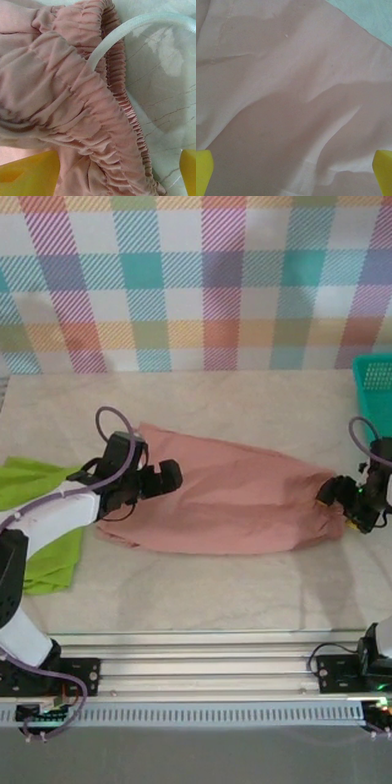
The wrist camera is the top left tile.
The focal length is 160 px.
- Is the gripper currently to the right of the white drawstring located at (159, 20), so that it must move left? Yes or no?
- No.
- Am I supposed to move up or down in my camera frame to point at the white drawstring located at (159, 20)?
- Up.
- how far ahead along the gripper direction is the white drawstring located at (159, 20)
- 2.0 cm.
